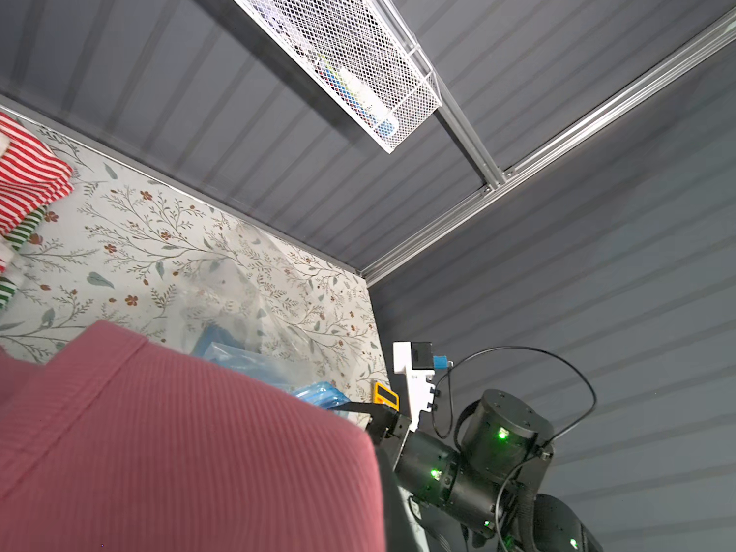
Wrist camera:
**nearer the camera? the surface at (349, 181) or the surface at (369, 254)**
the surface at (349, 181)

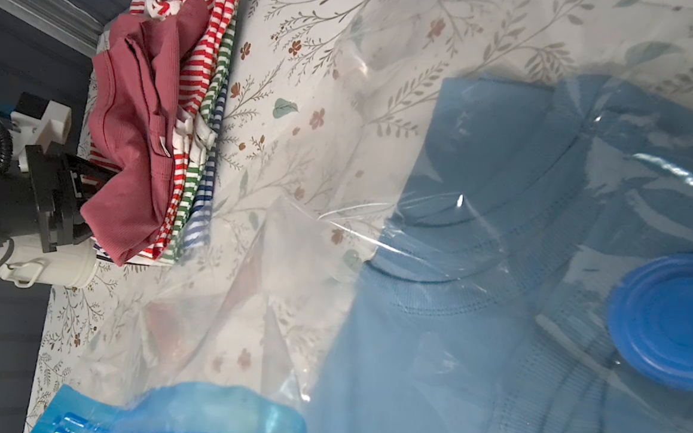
**nearer the camera? the surface at (140, 60) or the surface at (283, 243)**
the surface at (283, 243)

